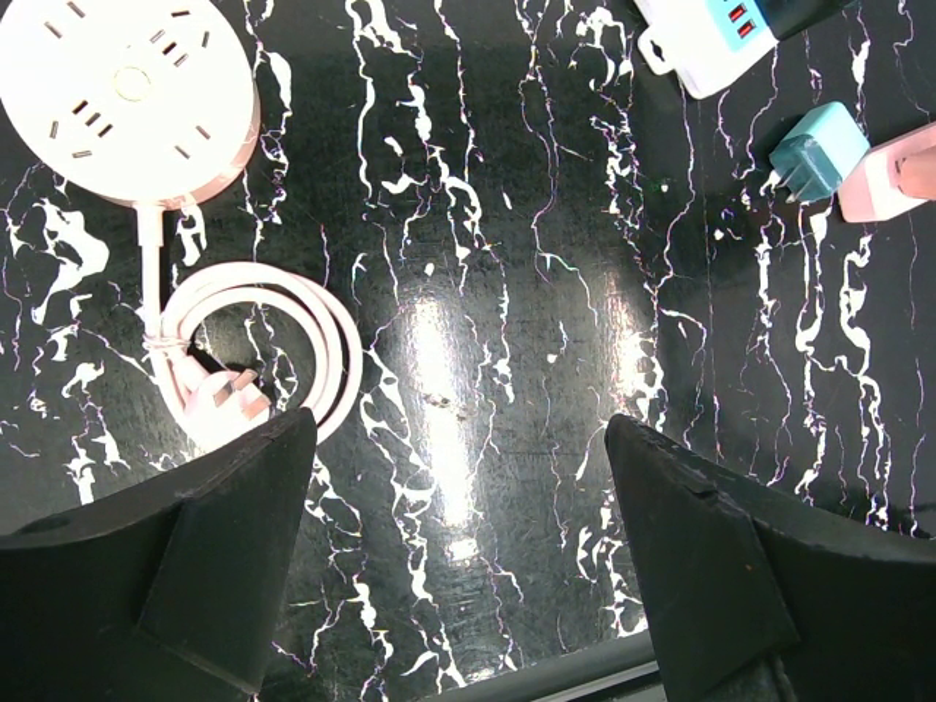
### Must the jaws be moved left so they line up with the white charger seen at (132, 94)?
yes

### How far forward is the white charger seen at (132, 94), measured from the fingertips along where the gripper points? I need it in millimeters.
162

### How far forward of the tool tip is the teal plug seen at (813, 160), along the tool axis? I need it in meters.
0.233

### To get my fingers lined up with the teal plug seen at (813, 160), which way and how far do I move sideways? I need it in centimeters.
right by 20.9

